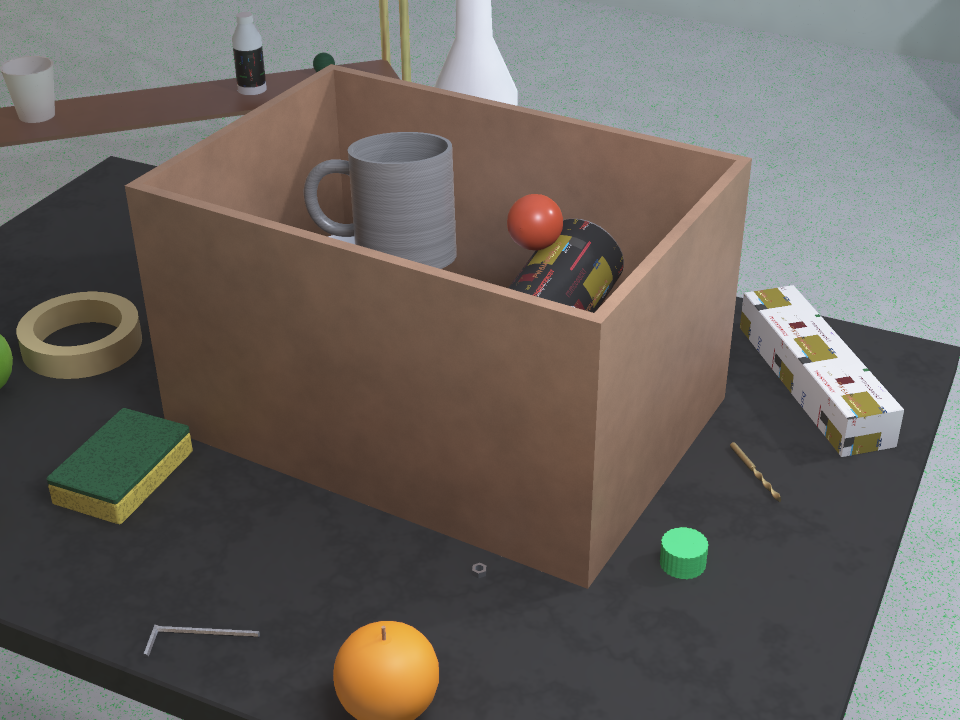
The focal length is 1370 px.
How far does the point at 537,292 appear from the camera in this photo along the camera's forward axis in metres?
1.01

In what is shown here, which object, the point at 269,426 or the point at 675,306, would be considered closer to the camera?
the point at 675,306

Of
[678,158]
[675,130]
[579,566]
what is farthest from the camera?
[675,130]

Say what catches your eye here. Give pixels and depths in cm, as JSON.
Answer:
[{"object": "hex key", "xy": [194, 631], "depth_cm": 92.1}, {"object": "sponge", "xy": [120, 465], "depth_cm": 103.2}]

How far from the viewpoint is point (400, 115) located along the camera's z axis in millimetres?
1154

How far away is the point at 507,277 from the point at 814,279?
146.9 cm

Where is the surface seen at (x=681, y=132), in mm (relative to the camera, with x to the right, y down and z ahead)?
(449, -507, 3055)

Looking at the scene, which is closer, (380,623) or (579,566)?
(380,623)

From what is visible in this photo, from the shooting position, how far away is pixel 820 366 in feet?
3.65

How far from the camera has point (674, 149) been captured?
3.404 feet

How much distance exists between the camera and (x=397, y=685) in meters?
0.82

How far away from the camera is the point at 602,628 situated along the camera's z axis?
92.4 cm

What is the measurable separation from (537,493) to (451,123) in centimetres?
35.3

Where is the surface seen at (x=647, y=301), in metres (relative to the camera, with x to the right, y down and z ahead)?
(0.110, -0.038, 0.898)

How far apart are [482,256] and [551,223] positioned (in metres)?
0.17

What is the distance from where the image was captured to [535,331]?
0.86m

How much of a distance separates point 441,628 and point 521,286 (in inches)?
10.26

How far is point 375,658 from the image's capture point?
0.82 meters
